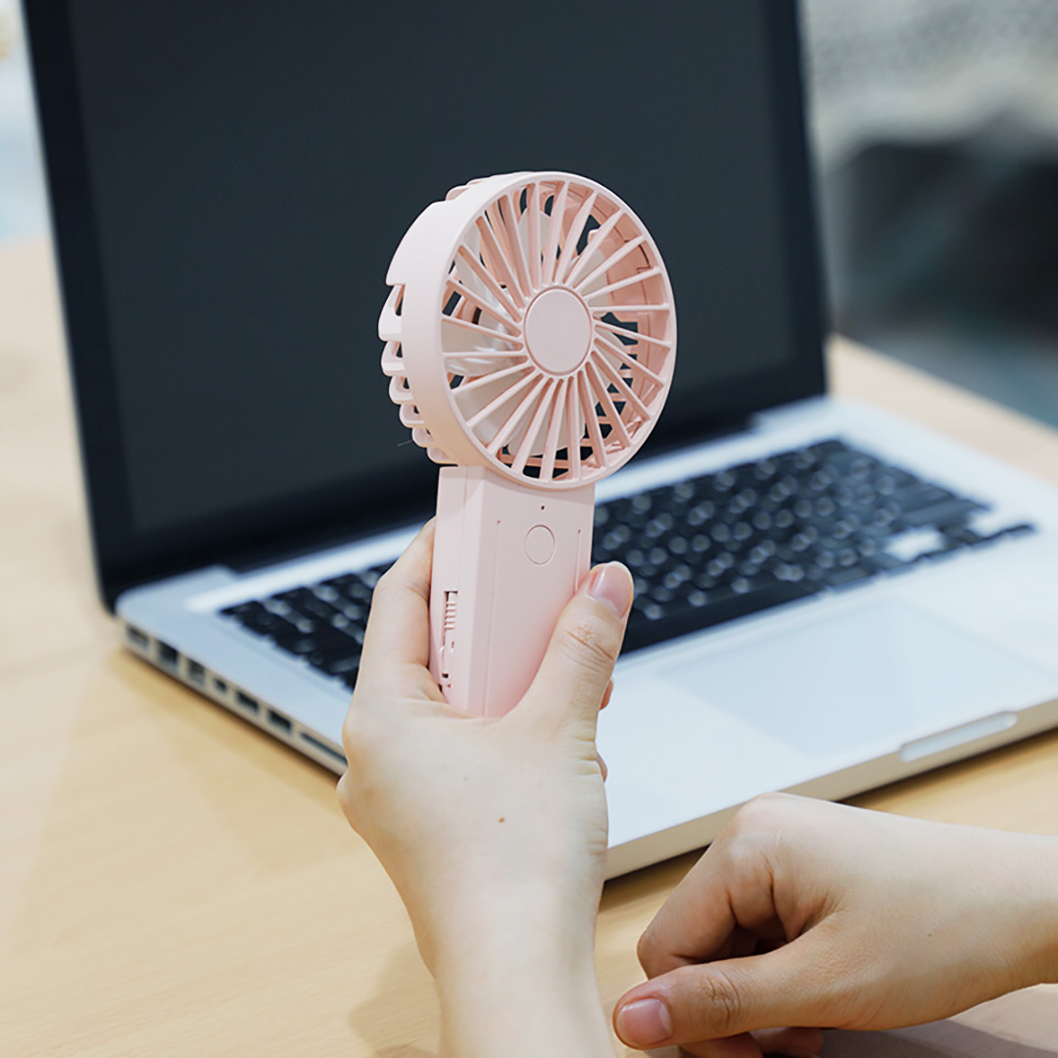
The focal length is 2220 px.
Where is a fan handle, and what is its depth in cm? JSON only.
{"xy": [502, 581], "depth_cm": 56.9}
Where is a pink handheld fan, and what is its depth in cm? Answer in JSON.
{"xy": [523, 401], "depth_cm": 56.1}
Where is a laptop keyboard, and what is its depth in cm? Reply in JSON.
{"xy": [703, 547], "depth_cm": 82.1}
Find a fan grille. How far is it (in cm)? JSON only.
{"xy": [551, 333], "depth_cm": 55.8}
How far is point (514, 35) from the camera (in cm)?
83.6
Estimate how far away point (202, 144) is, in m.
0.78
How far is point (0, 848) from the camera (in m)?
0.69
